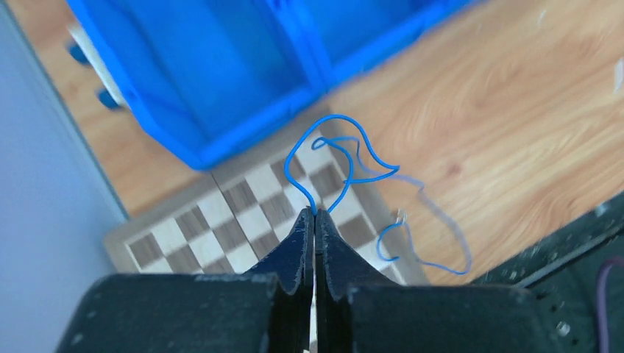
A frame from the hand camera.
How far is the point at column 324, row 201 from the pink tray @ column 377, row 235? I can't answer that: there isn't a pink tray in the photo.
Compute the depth of the checkerboard mat @ column 243, row 209 in camera coordinates. 337mm
bare worktop visible? Return a boolean. true
Do you see a blue bin anywhere? Return a boolean. true
